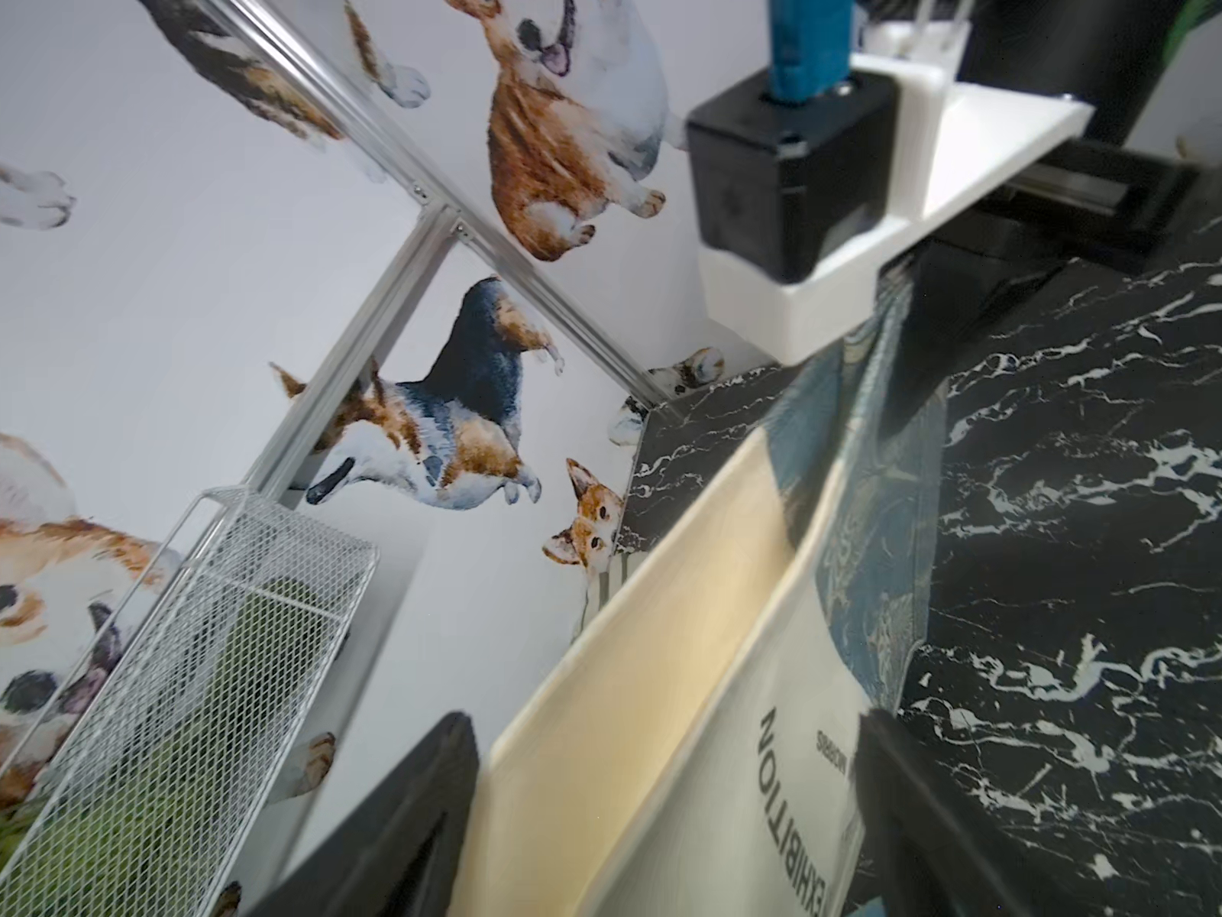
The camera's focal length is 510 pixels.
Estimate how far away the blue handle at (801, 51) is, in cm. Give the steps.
Real span ≈ 1.4 cm
Edge pixels: (772, 51), (849, 51)
Span in pixels = 849 - 772 = 77 px
Depth = focal length · real span / span in pixels = 510 · 1.4 / 77 = 9.3 cm
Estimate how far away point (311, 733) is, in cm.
47.4
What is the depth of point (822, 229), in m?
0.093
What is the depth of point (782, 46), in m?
0.087
